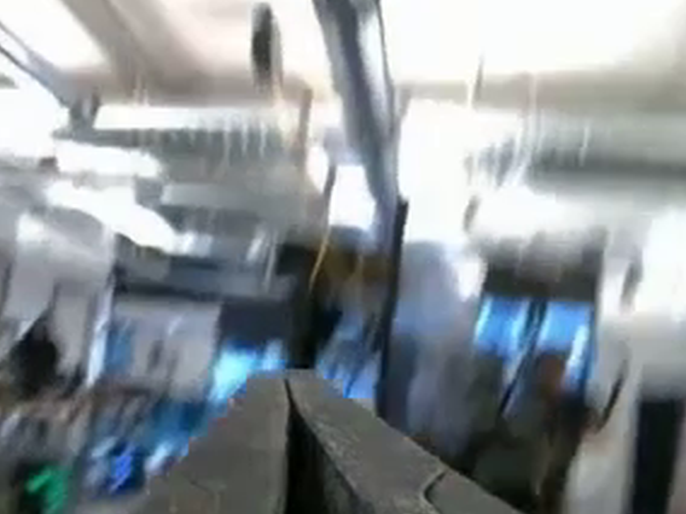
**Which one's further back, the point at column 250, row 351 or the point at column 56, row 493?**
point at column 250, row 351

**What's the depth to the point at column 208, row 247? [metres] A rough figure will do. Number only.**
5.5

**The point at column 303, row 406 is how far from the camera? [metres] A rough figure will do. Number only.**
0.1

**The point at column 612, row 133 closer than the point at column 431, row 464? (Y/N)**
N.

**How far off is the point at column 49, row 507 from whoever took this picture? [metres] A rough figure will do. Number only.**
4.3

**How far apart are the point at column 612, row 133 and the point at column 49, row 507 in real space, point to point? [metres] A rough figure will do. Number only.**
3.7

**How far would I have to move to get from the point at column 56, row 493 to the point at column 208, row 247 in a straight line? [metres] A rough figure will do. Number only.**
2.0

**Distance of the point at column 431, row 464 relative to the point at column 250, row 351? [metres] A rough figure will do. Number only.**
5.4

